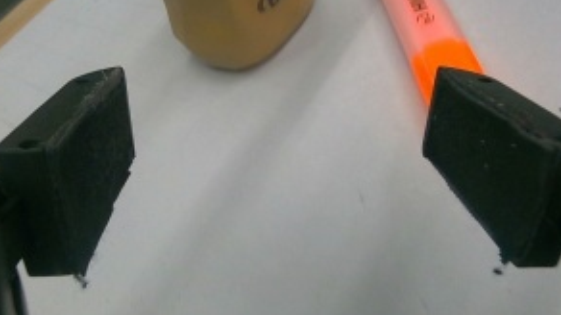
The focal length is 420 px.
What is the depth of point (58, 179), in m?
0.073
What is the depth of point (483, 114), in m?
0.086
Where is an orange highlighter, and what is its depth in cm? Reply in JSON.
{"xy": [429, 31], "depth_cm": 17.9}
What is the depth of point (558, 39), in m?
0.172
